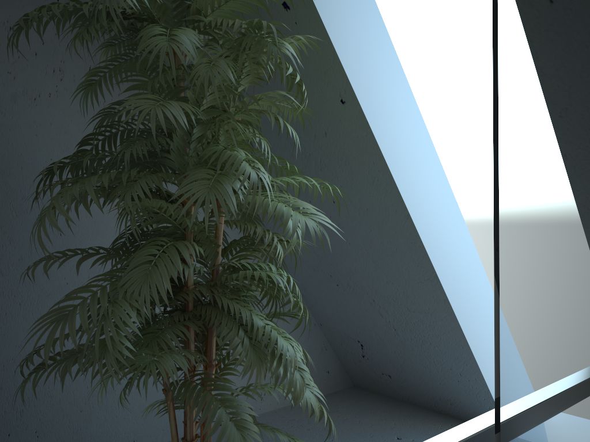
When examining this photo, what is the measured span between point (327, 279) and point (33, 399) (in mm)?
1563

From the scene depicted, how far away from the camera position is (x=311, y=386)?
4.61ft

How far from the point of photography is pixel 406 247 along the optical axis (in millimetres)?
2321

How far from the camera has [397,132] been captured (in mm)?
2125

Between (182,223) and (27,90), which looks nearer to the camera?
(182,223)

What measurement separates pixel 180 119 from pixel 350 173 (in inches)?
47.6

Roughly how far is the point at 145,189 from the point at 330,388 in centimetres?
254

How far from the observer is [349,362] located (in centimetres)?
340

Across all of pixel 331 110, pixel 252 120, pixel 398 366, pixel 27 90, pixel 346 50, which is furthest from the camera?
pixel 398 366

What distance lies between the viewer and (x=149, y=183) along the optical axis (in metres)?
1.27

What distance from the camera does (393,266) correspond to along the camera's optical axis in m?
2.47

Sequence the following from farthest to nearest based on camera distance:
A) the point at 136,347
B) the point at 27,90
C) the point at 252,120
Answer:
1. the point at 27,90
2. the point at 252,120
3. the point at 136,347

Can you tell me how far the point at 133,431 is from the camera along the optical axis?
8.30 feet

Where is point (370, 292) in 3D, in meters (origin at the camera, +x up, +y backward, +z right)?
(-0.38, -2.73, 0.40)

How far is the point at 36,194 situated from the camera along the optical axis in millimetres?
1424

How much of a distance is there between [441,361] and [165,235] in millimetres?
1804

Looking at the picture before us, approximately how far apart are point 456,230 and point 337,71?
976mm

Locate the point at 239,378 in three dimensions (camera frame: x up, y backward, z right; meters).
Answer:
(-0.91, -2.94, -0.32)

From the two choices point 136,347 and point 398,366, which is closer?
point 136,347

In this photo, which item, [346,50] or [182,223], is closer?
[182,223]

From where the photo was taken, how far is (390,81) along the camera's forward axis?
82.6 inches

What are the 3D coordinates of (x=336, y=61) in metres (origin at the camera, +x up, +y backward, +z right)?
(0.60, -1.92, 0.16)

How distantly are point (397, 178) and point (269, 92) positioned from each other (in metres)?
0.98
